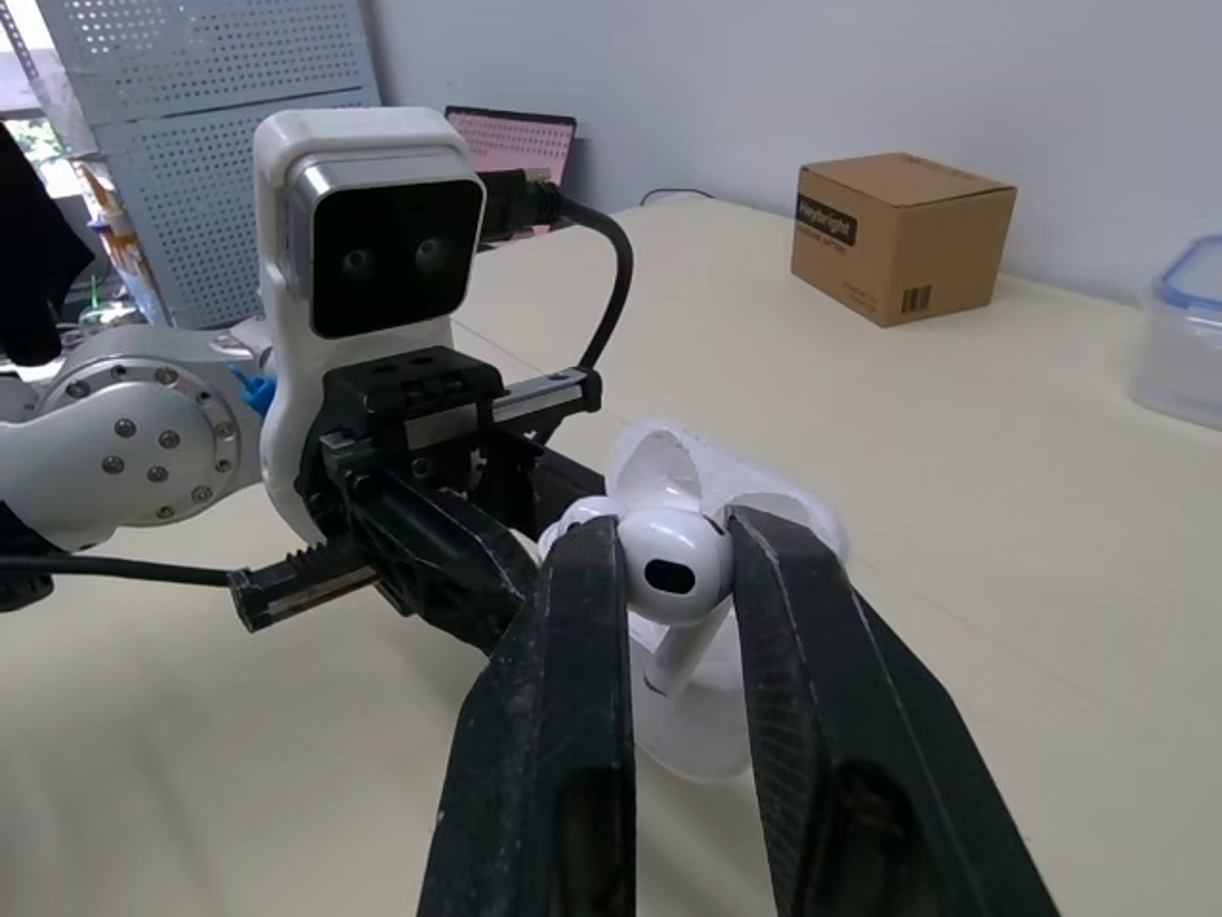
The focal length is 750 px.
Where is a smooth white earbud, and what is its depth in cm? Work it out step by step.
Location: (680, 558)
Edge pixels: (675, 509), (675, 625)
Size in the image = 625 - 509 = 116 px
True size ≈ 1.5 cm
Distance = focal length × true size / size in the image = 750 × 1.5 / 116 = 9.7 cm
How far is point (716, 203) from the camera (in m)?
0.845
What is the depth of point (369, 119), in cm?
16.8
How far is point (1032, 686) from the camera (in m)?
0.295
